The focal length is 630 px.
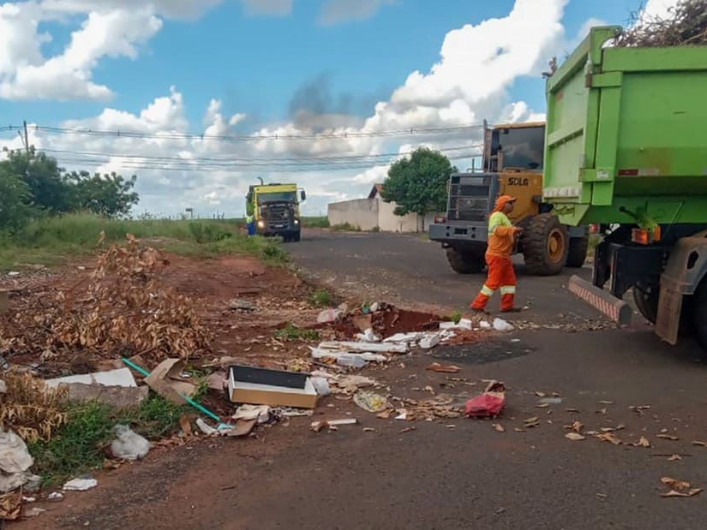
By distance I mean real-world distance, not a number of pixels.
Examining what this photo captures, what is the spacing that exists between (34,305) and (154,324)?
9.00 feet

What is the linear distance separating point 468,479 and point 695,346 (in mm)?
4178

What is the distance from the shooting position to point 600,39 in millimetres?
5710

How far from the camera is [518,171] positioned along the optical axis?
13.2 metres

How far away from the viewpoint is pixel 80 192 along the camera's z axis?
3525 cm

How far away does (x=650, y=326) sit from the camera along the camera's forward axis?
7.57m

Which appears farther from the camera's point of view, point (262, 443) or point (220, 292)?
point (220, 292)

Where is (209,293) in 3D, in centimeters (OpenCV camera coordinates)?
(-258, 51, 1121)

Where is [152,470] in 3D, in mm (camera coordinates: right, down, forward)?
(-1220, 1252, 3786)

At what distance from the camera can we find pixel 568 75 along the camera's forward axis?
662 cm

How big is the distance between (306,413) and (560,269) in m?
9.81

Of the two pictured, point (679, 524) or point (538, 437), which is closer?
point (679, 524)

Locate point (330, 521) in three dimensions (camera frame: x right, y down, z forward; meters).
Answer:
(-0.12, 1.28, 3.16)

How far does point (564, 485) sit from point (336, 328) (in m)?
4.54

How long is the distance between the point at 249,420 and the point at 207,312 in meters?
4.85

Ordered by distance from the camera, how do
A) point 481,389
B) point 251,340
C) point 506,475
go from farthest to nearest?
point 251,340, point 481,389, point 506,475

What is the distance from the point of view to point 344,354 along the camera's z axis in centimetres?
633

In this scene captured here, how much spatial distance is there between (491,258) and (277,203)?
2454 cm

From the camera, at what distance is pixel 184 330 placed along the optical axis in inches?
248

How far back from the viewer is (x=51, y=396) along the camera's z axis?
4192mm

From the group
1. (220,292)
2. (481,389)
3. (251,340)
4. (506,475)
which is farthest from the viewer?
(220,292)

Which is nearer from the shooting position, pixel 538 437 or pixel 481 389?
pixel 538 437

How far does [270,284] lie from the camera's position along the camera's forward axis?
41.5ft
